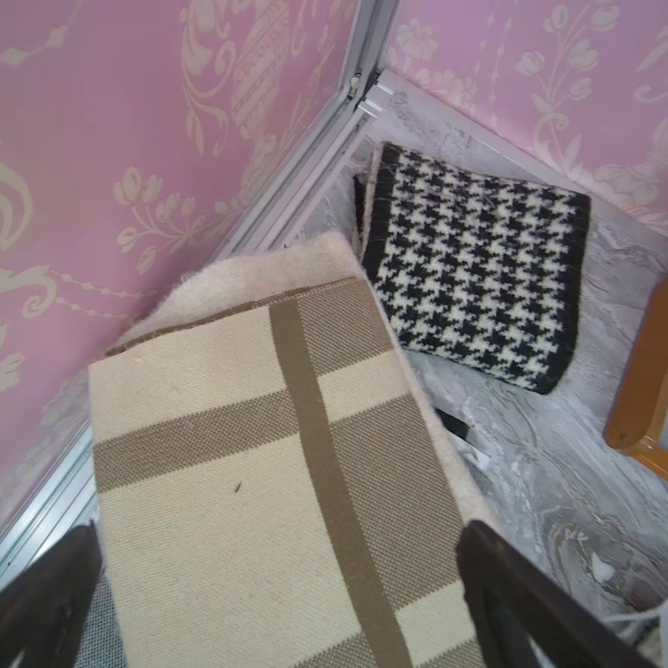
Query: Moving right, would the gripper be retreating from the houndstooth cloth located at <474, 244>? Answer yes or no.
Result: no
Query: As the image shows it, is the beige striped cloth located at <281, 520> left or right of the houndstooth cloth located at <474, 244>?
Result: left
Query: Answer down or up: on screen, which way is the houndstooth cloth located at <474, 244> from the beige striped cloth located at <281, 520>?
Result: up
